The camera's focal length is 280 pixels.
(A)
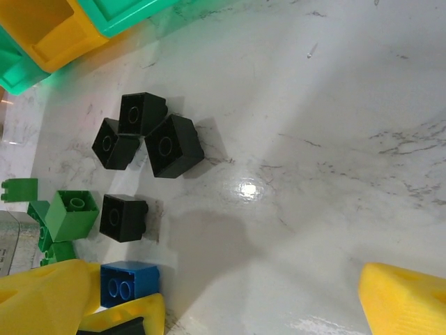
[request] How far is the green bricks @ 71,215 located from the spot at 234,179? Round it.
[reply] 17 cm
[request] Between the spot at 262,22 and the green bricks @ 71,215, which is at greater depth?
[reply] The green bricks @ 71,215
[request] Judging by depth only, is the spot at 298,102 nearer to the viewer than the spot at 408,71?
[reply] No
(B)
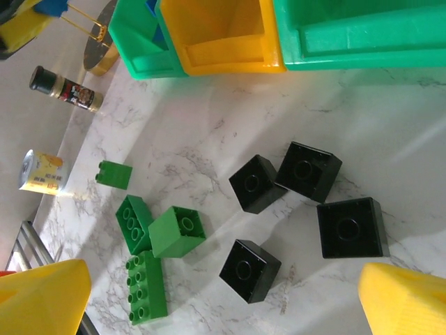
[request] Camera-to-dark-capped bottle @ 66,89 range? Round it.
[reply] 45 cm
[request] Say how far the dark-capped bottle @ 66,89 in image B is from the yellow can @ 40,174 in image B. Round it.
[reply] 16 cm
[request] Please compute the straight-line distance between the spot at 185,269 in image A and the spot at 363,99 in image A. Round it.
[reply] 15 cm
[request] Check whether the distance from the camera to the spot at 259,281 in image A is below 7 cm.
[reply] No
